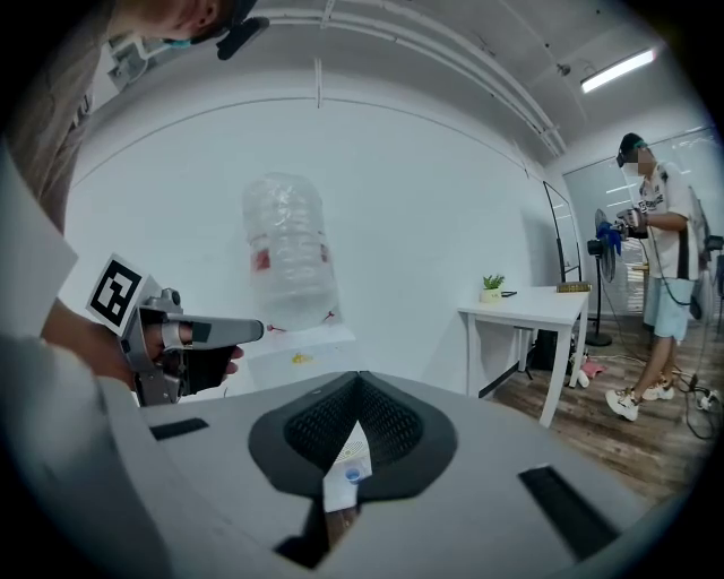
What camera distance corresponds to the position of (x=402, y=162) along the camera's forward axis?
874mm

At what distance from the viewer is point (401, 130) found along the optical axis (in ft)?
2.924

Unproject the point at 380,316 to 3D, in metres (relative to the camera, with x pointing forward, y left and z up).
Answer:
(0.794, -0.090, -0.136)

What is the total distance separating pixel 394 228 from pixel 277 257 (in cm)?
59.7

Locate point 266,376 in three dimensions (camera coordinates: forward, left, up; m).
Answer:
(0.386, 0.250, -0.233)

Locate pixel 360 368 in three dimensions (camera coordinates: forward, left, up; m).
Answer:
(0.459, 0.004, -0.230)

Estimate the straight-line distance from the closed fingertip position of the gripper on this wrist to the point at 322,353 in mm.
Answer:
360

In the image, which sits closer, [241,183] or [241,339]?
[241,339]

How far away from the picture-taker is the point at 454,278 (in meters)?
0.938

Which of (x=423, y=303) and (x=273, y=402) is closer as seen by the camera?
(x=273, y=402)

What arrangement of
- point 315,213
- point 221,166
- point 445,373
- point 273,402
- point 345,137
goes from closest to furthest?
1. point 273,402
2. point 315,213
3. point 221,166
4. point 345,137
5. point 445,373

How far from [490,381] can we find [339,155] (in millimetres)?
1850

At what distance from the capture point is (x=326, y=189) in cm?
74.2

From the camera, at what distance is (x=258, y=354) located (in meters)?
0.392

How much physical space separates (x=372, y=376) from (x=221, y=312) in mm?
774

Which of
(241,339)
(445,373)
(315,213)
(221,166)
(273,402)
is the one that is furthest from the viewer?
(445,373)

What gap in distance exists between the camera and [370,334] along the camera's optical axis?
2.546 ft

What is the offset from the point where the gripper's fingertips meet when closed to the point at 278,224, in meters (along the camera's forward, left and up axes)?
(0.333, 0.227, 0.231)

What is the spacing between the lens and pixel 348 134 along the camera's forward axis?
786 millimetres

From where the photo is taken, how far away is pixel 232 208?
0.616m

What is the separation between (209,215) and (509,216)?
7.008 ft

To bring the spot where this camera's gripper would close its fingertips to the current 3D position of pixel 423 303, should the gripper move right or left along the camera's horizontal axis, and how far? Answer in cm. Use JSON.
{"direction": "right", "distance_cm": 33.4}

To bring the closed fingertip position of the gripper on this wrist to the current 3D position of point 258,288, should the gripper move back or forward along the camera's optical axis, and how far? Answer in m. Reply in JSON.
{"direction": "forward", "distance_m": 0.349}

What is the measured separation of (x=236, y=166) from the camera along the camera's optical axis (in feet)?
2.022

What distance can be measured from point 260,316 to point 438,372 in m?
0.955

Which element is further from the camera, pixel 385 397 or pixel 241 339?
pixel 241 339

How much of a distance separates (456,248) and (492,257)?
1.319 feet
